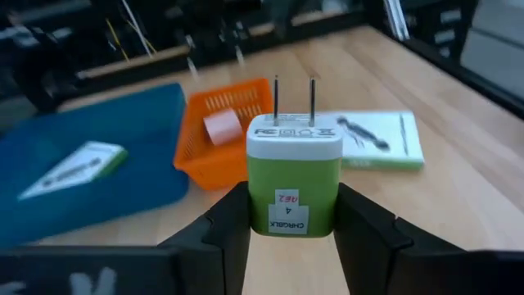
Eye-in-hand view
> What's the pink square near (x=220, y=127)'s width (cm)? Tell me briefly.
Looks like 4.5 cm.
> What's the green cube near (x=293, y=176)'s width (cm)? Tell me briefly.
Looks like 3.0 cm.
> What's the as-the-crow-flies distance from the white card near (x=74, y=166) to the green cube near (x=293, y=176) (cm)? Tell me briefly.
Looks like 39.0 cm.
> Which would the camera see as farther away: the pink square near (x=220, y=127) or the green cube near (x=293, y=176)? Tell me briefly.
The pink square is further.
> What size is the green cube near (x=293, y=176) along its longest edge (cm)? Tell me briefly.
It measures roughly 4.4 cm.
